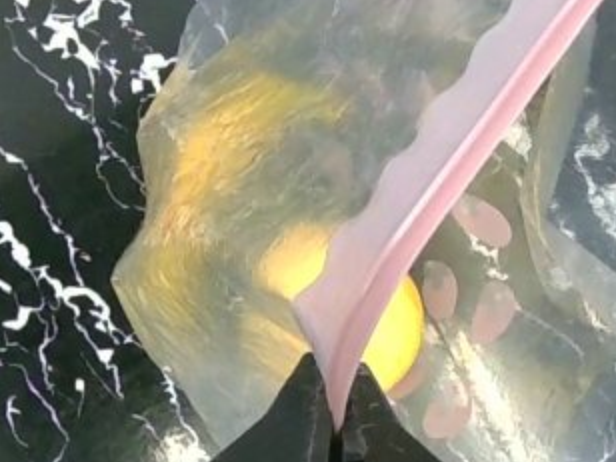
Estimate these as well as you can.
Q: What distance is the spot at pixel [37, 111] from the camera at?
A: 43.3cm.
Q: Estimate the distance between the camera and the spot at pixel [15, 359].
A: 42.1cm.
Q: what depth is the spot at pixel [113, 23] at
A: 43.5cm.
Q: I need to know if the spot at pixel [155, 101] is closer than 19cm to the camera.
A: No.
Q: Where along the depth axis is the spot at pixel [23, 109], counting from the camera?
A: 43.3cm.
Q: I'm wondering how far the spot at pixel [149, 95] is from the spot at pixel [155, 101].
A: 0.5cm.
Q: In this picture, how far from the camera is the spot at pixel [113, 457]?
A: 41.4cm.
